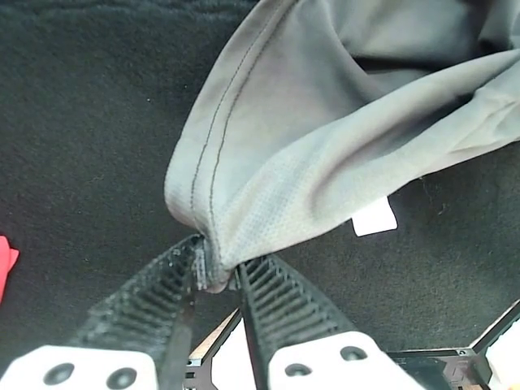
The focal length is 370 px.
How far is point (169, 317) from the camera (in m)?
0.090
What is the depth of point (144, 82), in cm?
21.6
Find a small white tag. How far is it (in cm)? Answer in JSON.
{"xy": [376, 218], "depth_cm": 23.1}
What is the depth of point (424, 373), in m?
0.255
